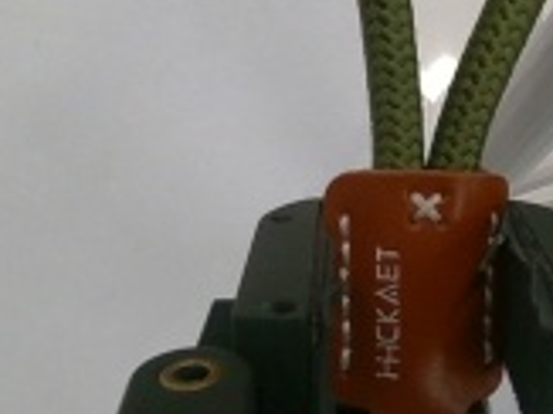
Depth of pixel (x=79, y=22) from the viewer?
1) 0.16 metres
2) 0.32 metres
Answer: 2) 0.32 metres
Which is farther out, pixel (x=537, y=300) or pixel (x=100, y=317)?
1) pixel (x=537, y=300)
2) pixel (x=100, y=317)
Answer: 2) pixel (x=100, y=317)
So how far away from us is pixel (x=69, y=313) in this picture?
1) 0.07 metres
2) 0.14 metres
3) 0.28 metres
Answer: 3) 0.28 metres
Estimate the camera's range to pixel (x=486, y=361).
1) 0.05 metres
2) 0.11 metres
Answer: 2) 0.11 metres
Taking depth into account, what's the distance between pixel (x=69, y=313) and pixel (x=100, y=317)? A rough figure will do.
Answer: 0.01 metres.
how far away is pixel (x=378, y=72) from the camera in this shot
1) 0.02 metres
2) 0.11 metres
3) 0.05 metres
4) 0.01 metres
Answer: 2) 0.11 metres
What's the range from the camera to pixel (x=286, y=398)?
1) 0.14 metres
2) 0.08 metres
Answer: 2) 0.08 metres
